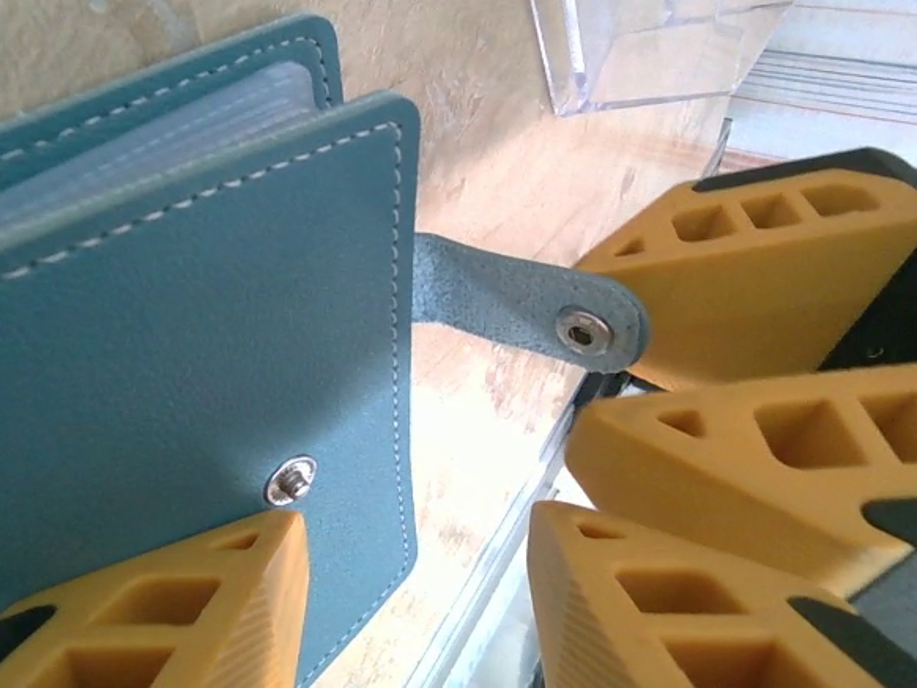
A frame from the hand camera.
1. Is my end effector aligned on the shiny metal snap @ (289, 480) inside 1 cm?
No
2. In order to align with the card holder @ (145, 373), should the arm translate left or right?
Measured against the claw, the card holder @ (145, 373) lies left.
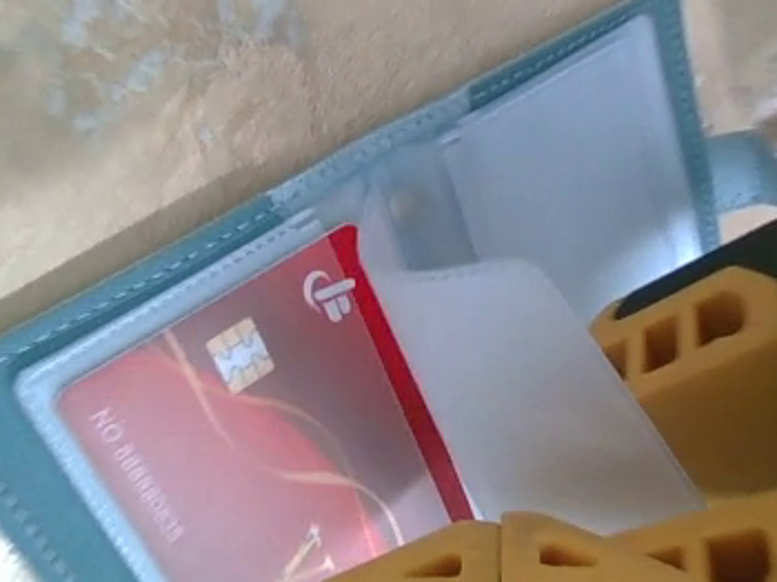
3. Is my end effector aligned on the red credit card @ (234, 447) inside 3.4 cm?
No
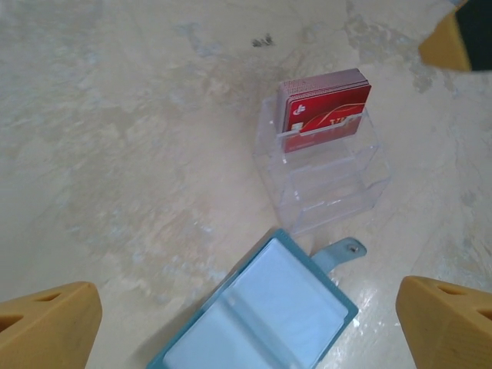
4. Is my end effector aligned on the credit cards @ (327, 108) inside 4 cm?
No
